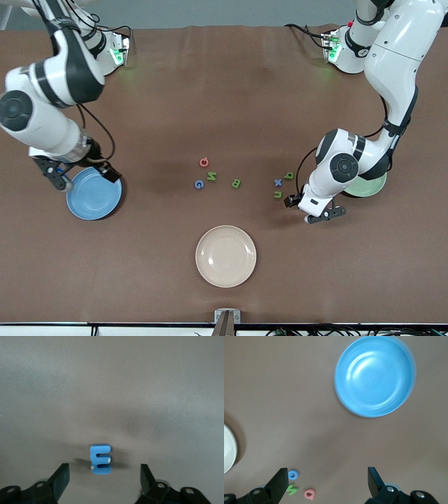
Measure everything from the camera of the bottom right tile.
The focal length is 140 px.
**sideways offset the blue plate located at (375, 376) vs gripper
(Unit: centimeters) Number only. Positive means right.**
11.4

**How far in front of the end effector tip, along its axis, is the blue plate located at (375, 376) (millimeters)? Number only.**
208

